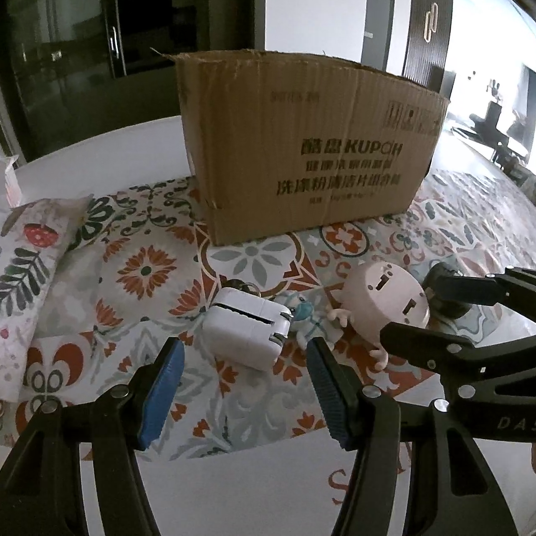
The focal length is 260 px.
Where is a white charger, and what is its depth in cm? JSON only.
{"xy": [244, 327], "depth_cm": 12.8}
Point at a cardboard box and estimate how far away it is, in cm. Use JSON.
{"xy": [295, 141], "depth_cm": 15.1}
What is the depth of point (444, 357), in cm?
8.1
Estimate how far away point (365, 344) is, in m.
0.17
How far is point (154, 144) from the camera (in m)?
0.37
